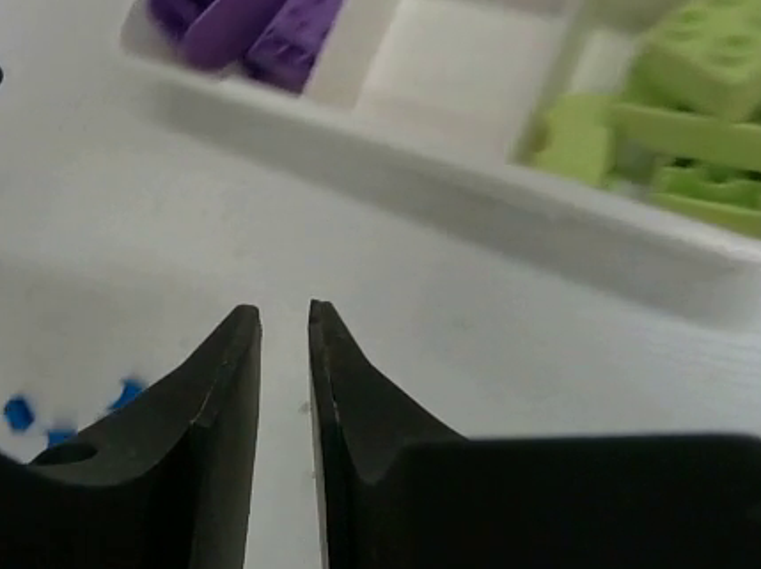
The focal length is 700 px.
Which way, left or right, should you tell someone standing behind the camera and facing the same way to turn so the small blue brick at (18, 413) is straight ahead? Answer: left
From the camera's view, which way should the small blue brick at (18, 413) be slid if it is meant to get closer to the yellow-green lego at (756, 29) sideways: left or right? Answer: right
Would the camera flash's light be stronger by the time it reached the small blue brick at (18, 413) than at the yellow-green lego at (756, 29)? Answer: no
With +z pointing forward from the camera, does the yellow-green lego at (756, 29) have the greater z coordinate compared with the small blue brick at (18, 413)? Answer: no
Pushing the yellow-green lego at (756, 29) from its right side in the image, would it travel toward the middle or the edge of the photo? Answer: the middle
